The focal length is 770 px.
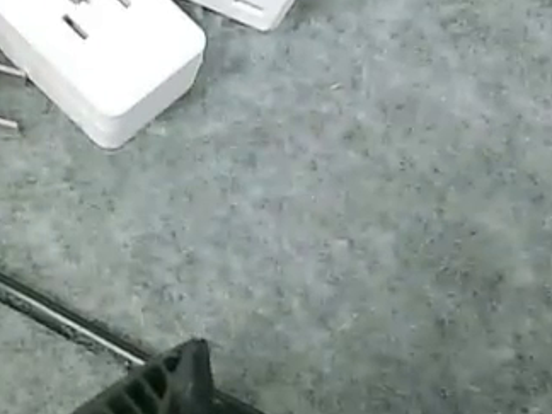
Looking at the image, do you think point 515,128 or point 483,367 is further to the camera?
point 515,128

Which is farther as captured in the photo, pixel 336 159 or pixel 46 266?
pixel 336 159

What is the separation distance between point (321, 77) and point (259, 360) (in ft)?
0.240

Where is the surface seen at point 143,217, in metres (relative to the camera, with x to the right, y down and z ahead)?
(-0.029, 0.002, 0.171)

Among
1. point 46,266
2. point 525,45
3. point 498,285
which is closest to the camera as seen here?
point 46,266

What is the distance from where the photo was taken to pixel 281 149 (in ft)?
0.603

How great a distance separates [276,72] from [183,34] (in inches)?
1.28

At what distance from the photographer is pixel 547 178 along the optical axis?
0.646ft

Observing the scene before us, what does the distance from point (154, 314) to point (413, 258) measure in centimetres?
6.2

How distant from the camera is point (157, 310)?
0.537ft

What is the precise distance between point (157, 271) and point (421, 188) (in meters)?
0.068

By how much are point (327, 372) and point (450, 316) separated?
0.108 feet

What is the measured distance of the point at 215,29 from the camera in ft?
0.631

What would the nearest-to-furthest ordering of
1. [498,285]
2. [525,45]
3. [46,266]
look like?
[46,266] < [498,285] < [525,45]

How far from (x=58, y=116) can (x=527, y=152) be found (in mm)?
116

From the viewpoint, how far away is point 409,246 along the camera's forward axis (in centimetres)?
18.2

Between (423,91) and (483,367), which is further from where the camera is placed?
(423,91)

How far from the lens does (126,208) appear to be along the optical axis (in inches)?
6.71

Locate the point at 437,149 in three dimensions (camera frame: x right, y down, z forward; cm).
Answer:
(4.0, -1.4, 19.3)

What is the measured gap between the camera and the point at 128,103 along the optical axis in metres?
0.158

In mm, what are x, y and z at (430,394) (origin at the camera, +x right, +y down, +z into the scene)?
(34, 42, 169)

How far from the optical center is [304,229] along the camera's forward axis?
0.582 feet

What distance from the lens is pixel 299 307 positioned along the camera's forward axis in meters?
0.170
